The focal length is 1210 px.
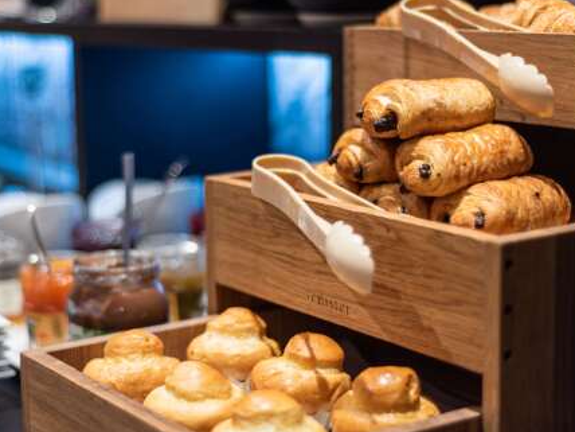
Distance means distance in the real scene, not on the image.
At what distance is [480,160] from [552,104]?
80mm

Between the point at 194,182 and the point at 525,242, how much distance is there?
1728 millimetres

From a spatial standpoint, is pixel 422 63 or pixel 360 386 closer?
pixel 360 386

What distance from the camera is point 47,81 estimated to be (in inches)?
141

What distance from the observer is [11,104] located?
12.5 feet

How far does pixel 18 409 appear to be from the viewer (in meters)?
1.39

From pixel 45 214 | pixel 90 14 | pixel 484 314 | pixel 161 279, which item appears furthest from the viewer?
pixel 90 14

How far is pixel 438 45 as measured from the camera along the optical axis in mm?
1178

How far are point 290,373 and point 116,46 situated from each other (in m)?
1.54

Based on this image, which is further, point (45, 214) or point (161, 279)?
point (45, 214)

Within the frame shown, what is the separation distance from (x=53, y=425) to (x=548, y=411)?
1.46 feet

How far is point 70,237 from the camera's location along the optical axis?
2.20 m

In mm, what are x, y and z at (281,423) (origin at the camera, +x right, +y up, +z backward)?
(-5, -157, -919)

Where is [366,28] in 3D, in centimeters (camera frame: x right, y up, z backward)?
(8, 20, -131)

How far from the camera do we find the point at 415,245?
1004mm

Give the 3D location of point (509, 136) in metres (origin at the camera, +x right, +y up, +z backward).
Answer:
(0.20, 0.07, -1.08)

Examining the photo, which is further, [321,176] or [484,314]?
[321,176]

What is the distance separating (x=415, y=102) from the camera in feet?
3.46

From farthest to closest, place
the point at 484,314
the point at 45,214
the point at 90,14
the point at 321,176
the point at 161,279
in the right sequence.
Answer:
the point at 90,14 → the point at 45,214 → the point at 161,279 → the point at 321,176 → the point at 484,314

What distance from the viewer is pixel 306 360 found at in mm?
1048

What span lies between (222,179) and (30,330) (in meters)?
0.47

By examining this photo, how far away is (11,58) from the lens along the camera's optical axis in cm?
380

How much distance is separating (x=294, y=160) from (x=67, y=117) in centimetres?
237
